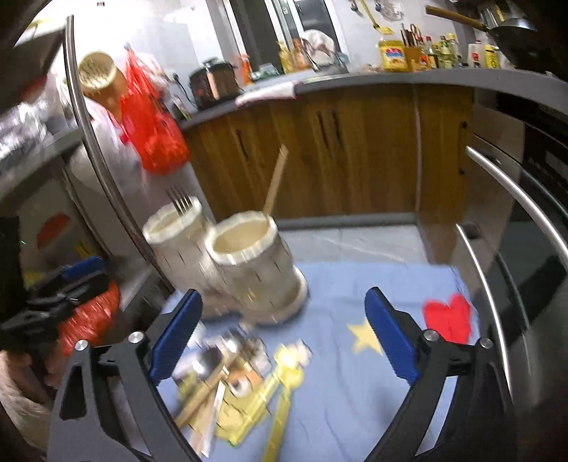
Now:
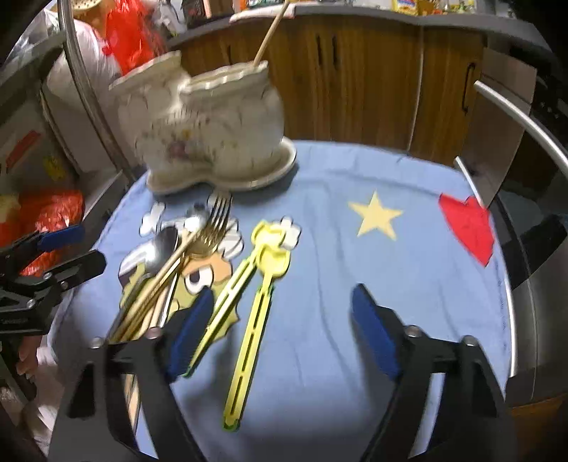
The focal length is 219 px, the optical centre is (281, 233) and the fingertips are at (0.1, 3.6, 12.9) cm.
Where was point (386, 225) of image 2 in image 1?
[375, 341]
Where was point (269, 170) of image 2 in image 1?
[286, 306]
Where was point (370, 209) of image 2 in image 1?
[363, 329]
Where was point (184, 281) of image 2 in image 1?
[228, 387]
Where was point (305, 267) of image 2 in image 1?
[314, 380]
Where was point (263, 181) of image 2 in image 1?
[282, 314]
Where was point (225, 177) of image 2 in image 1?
[251, 311]
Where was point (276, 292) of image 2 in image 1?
[294, 397]
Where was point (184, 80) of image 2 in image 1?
[209, 233]
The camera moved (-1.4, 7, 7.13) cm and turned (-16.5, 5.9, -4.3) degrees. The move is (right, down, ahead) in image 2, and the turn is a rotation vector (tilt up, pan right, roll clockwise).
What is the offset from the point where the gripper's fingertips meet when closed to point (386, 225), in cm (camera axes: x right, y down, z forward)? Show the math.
Match in image 1: (375, 341)
Lens distortion: too large to triangulate
Depth ≈ 17.1 cm
Right of the camera ≈ 8.9 cm
Down from the camera ≈ -0.7 cm
From the fingertips = (right, down, depth) - fingertips = (8.9, -0.7, 17.1) - (0.1, 3.6, 12.9) = (8.8, -4.3, 4.2) cm
Between the fingers? no
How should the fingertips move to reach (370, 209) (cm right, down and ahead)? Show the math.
Match in image 1: (363, 329)
Lens distortion: too large to triangulate
Depth ≈ 18.4 cm
Right of the camera ≈ 8.0 cm
Down from the camera ≈ -2.1 cm
From the fingertips = (right, down, depth) - fingertips = (8.0, -2.1, 18.4) - (0.1, 3.6, 12.9) = (7.9, -5.7, 5.5) cm
Between the fingers? no
